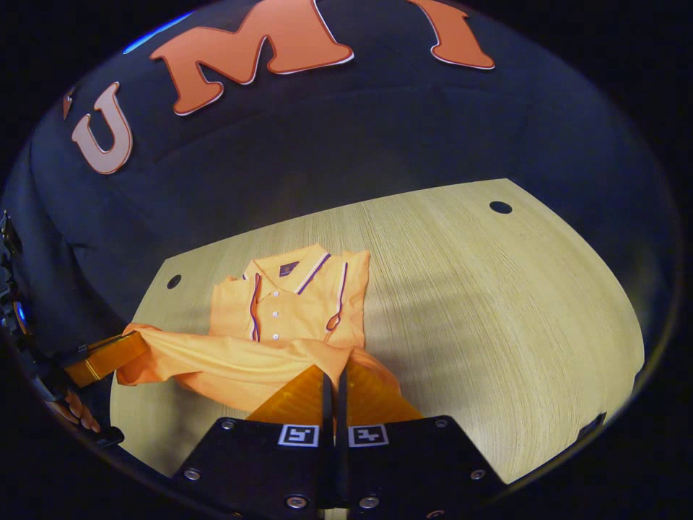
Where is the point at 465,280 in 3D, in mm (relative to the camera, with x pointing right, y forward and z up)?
(176, 310, -33)

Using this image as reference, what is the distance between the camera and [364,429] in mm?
63

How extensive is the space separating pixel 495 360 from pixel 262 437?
0.27 meters

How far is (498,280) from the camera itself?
292 mm

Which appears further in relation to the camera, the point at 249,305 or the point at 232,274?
the point at 232,274

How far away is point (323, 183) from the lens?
48.9 centimetres

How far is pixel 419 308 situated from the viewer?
29.5cm

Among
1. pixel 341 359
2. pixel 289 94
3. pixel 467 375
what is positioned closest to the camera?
pixel 341 359

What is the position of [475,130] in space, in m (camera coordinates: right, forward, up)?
(0.292, 0.380, 0.327)

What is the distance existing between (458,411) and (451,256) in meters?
0.26

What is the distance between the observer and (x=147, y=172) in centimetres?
35.9

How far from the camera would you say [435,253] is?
365 mm

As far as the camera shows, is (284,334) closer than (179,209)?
Yes

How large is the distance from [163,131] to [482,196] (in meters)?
0.73

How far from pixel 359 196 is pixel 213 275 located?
40.1cm

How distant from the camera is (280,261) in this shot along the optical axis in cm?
43.1

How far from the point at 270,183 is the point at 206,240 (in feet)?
0.94

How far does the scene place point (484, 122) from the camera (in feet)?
1.18

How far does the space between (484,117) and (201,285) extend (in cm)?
76.6

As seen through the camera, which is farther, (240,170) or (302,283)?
(240,170)

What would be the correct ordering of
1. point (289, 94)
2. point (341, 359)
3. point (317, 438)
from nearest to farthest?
point (317, 438) < point (341, 359) < point (289, 94)

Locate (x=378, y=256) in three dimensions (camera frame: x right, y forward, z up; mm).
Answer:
(55, 393, 8)

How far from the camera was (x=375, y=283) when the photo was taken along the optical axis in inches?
13.74
